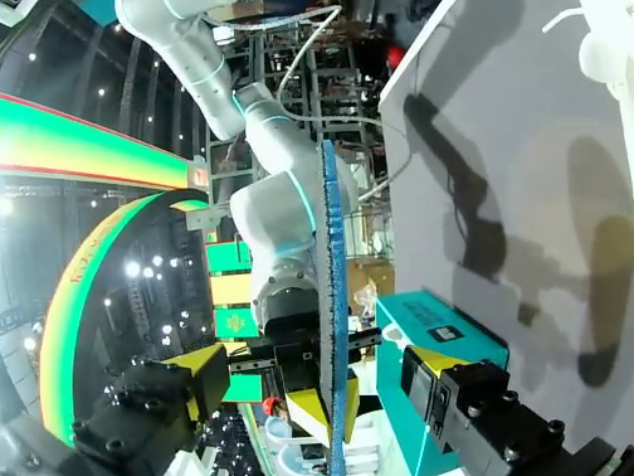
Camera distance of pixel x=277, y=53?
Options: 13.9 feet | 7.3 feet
7.3 feet
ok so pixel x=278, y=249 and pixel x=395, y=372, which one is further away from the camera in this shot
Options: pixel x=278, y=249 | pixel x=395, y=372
pixel x=395, y=372
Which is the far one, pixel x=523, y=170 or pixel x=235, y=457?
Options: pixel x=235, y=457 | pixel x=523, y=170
pixel x=235, y=457
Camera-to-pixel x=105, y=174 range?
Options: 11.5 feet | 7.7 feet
11.5 feet
